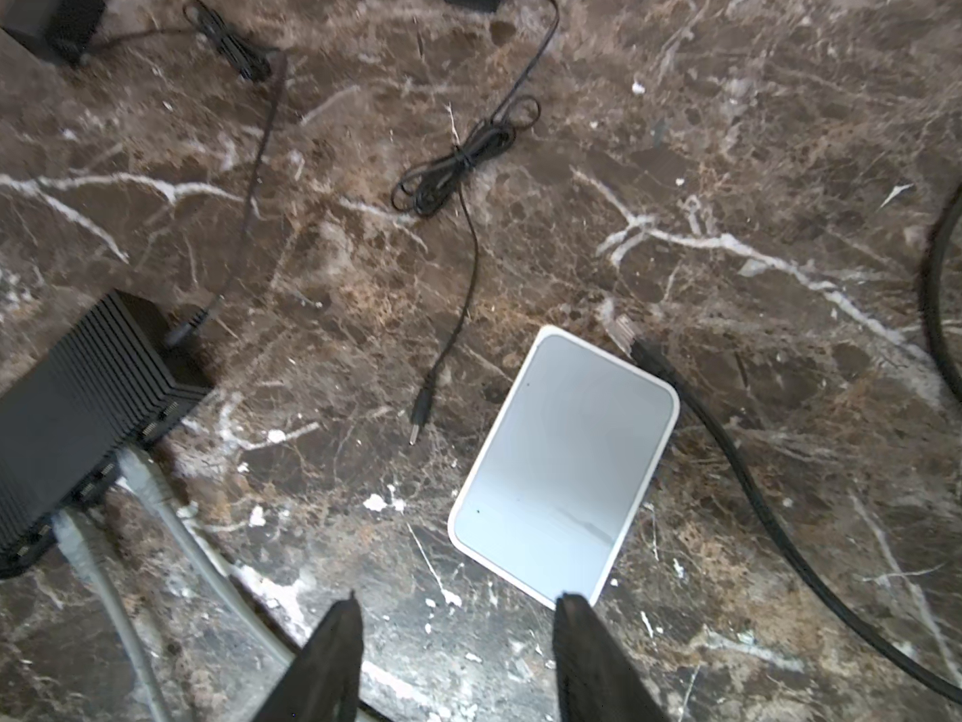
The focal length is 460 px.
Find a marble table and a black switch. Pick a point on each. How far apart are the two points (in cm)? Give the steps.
Marble table: at (795, 136), depth ≈ 23.6 cm
Black switch: at (49, 431), depth ≈ 22.9 cm
Difference across the image ≈ 40.7 cm
Depth difference = 23.6 - 22.9 = 0.7 cm
Distance = √(difference across the image² + depth difference²) = √(40.7² + 0.7²) = 40.7 cm
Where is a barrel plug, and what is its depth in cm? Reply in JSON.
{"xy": [420, 410], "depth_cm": 23.3}
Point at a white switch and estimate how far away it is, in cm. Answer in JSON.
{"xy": [565, 452], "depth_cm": 20.2}
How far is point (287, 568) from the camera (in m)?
0.229
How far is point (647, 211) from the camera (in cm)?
23.9
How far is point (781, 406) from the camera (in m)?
0.215
